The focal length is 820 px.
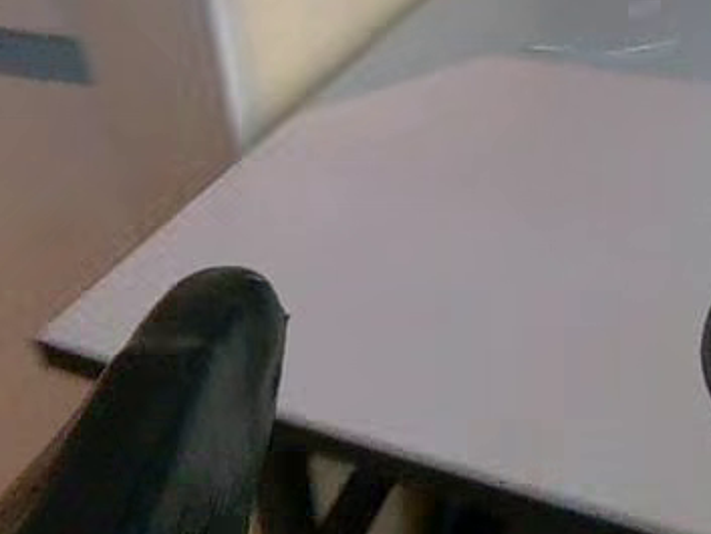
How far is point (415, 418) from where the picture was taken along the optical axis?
246mm

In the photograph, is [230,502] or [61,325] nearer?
[230,502]

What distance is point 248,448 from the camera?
8.7 centimetres

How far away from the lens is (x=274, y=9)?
0.422 metres

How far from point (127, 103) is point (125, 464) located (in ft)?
1.289

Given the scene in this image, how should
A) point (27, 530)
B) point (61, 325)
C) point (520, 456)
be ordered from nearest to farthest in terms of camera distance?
1. point (27, 530)
2. point (520, 456)
3. point (61, 325)

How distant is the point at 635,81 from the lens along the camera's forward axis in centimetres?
42.1

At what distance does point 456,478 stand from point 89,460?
0.581 ft

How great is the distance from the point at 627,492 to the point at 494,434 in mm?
41

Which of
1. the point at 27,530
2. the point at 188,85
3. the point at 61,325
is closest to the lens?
the point at 27,530

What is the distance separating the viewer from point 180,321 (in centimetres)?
8.3

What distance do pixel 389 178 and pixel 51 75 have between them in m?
0.216

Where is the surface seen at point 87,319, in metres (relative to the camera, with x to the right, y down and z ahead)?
(-0.093, 0.018, 0.299)

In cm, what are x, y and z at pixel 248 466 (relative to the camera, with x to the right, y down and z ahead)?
(-1.1, 2.1, 8.8)

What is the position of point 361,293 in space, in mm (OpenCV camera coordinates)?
(3, 9, 297)

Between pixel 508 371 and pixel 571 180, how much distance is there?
0.399 ft

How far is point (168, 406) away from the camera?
0.227 ft

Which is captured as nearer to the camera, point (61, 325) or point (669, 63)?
point (61, 325)

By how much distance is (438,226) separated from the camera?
1.070 ft

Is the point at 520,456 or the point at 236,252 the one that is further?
the point at 236,252

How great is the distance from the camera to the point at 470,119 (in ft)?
1.300

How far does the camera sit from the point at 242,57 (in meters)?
0.404

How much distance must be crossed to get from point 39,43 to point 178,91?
3.84 inches
